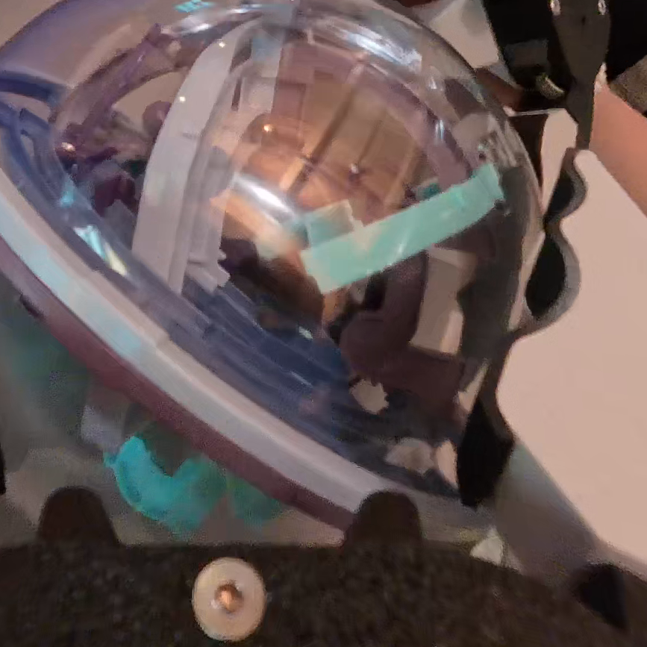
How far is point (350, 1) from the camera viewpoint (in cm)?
12.5

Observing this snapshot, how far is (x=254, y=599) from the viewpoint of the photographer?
5.8 cm

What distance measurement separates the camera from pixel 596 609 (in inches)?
2.82

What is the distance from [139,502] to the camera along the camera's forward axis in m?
0.116

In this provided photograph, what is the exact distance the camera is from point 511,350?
8.4cm

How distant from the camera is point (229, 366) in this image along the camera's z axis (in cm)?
9.6

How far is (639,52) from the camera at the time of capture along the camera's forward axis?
107.4cm

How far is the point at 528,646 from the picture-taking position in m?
0.058
